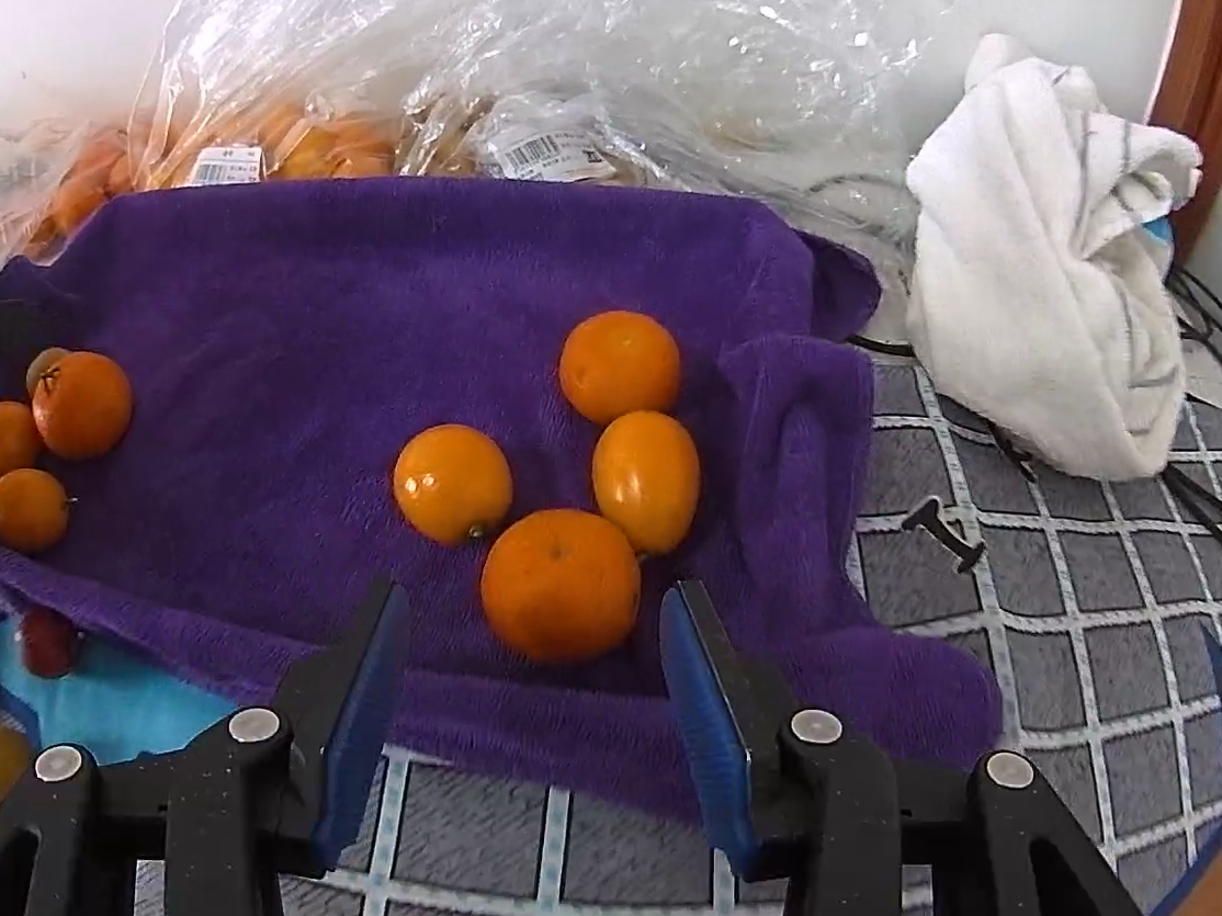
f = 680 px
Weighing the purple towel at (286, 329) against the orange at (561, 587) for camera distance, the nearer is the orange.
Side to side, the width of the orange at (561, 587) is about 4.0 cm.
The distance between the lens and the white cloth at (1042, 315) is 17.8 cm.
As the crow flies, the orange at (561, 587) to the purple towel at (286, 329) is 17.1 cm.
